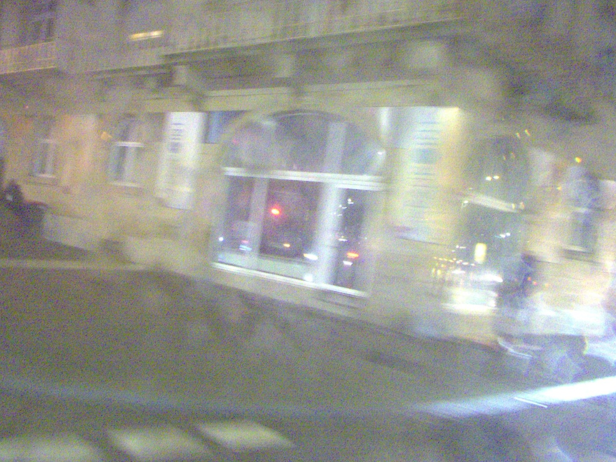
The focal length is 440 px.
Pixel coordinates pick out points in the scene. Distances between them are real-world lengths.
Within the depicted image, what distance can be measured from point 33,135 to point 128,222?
17.1 feet

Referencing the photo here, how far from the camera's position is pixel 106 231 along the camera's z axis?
1113 centimetres

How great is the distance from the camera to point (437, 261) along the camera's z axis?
25.5ft

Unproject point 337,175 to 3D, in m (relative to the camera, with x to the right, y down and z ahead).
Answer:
(0.56, -1.04, 8.58)

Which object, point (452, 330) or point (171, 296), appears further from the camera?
point (452, 330)

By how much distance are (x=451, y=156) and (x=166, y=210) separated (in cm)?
636

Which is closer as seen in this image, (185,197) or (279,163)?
(279,163)

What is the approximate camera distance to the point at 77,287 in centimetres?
674

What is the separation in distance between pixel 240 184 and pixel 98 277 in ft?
16.7

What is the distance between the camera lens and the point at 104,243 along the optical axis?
36.8ft

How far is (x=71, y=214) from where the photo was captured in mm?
11831

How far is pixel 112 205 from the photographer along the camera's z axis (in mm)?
11134

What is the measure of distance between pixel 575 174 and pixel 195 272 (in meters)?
8.89

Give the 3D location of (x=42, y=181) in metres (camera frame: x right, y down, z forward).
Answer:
(-8.06, -1.44, 12.57)

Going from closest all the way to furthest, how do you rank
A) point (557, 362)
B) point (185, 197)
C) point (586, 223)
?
point (557, 362), point (185, 197), point (586, 223)

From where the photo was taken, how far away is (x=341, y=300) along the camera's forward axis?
8339 millimetres

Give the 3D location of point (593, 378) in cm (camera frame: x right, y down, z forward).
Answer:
(446, 224, 735)

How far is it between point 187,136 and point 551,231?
8.40 metres

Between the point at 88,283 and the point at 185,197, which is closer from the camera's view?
the point at 88,283

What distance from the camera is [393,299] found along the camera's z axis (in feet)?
25.4

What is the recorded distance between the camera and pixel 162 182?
406 inches

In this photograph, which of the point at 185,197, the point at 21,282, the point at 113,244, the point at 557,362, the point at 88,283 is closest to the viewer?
the point at 21,282

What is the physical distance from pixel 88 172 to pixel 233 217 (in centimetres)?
422
